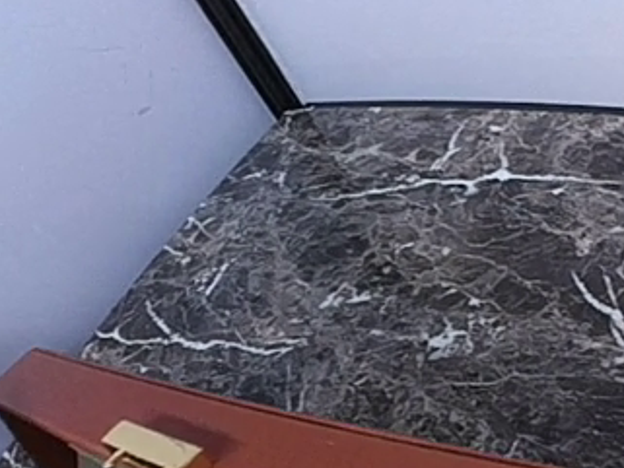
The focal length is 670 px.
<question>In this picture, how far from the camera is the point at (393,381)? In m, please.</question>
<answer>0.420</answer>
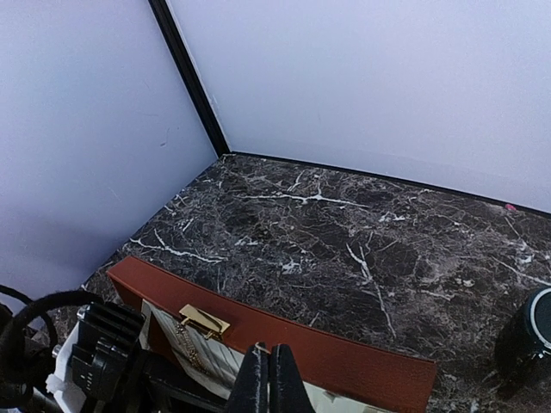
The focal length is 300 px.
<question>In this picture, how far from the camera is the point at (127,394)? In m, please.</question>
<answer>0.136</answer>
